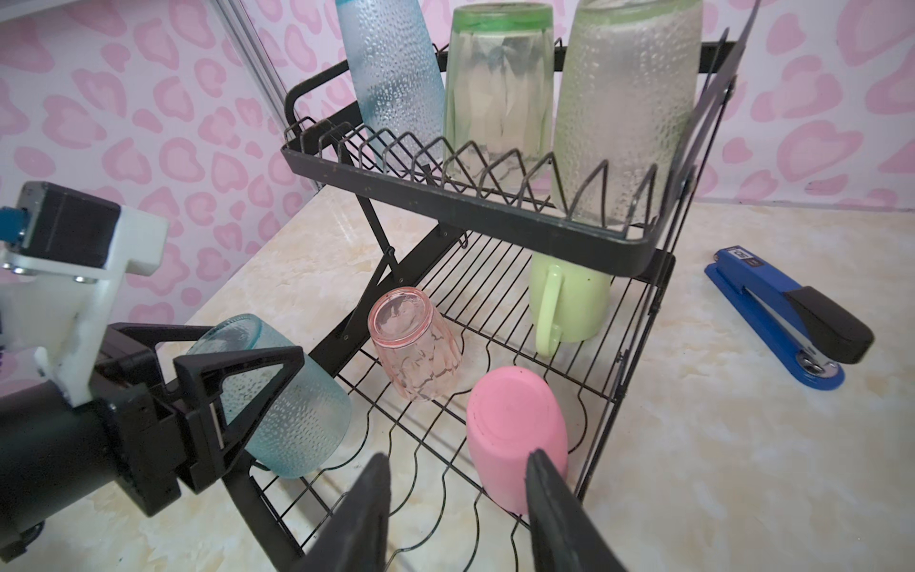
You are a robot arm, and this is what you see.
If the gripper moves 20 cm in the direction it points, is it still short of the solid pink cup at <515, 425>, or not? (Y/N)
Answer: N.
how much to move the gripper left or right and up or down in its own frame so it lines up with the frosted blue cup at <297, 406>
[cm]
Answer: 11.7 cm to the left and 9.7 cm down.
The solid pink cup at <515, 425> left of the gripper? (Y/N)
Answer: N.
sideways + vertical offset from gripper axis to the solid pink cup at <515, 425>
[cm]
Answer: 4.0 cm to the right and 7.5 cm down.
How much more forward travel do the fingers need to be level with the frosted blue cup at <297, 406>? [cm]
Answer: 11.8 cm.
